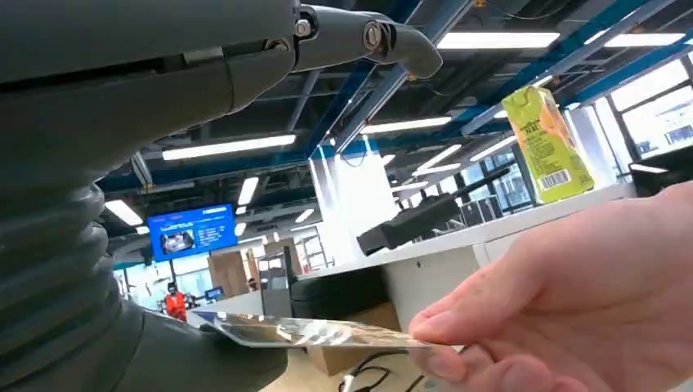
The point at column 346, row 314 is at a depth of 35.3 in.
